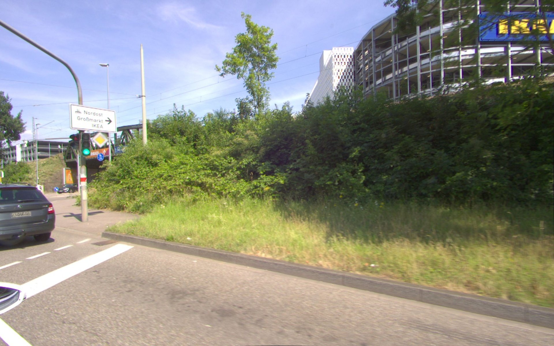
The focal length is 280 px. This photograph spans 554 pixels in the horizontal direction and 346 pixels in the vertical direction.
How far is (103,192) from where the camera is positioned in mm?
14588

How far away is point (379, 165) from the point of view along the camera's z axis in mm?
9913

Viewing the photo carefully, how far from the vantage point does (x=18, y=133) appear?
173 feet

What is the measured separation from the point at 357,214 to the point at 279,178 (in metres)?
3.16

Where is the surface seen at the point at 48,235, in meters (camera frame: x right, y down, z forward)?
(-5.70, 1.36, 7.06)

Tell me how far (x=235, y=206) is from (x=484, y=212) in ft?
24.7

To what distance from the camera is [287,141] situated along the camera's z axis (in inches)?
471

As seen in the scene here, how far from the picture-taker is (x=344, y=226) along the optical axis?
7.29m

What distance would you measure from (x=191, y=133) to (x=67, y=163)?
41.4m

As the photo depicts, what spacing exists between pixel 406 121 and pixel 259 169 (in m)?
6.36

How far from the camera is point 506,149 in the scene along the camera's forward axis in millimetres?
9593

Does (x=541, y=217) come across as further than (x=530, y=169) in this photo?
No

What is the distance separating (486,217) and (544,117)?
16.9 ft

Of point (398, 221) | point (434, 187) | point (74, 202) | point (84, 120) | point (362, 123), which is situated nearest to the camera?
point (398, 221)

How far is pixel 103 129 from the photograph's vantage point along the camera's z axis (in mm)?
10725

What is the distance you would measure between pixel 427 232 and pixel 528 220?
280 centimetres

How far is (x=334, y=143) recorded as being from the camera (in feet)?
33.2

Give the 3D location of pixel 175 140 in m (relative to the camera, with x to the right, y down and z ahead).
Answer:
(-7.67, -2.72, 21.32)

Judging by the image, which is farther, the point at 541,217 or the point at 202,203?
the point at 202,203

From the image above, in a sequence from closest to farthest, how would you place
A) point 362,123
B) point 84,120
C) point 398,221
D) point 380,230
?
point 380,230
point 398,221
point 84,120
point 362,123

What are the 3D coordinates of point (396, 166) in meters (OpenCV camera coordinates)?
(4.06, -0.40, 9.68)

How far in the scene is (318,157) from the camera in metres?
10.8

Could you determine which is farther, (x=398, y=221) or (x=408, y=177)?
(x=408, y=177)
